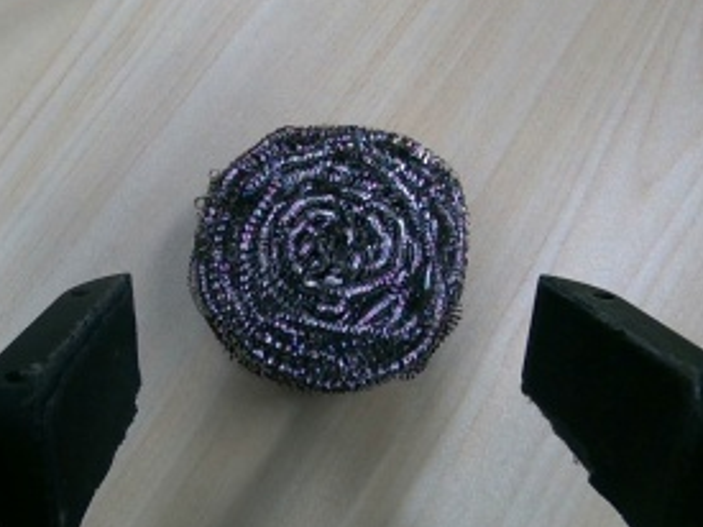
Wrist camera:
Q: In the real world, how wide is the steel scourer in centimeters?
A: 5.4
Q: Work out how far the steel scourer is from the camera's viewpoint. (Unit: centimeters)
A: 10.5
